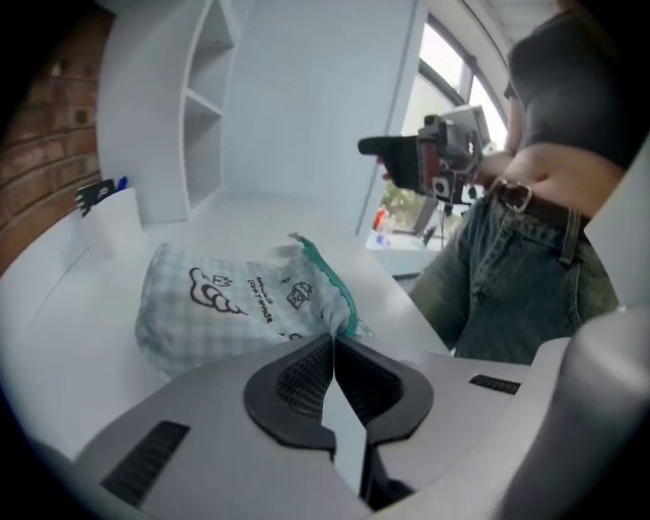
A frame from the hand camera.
Query: Is the surface at (383, 264) or the surface at (288, 201) the nearer one?
Result: The surface at (288, 201)
Query: From where this photo was taken, how far away is the surface at (458, 180)? Give it in mm.
Result: About 168 millimetres
Query: Tell me how far into the scene the surface at (215, 258) sits, measured from the camera. Give it in mm.
Result: About 187 millimetres
Query: Is the surface at (364, 259) more distant from the camera than 700 millimetres? (yes/no)
Result: No
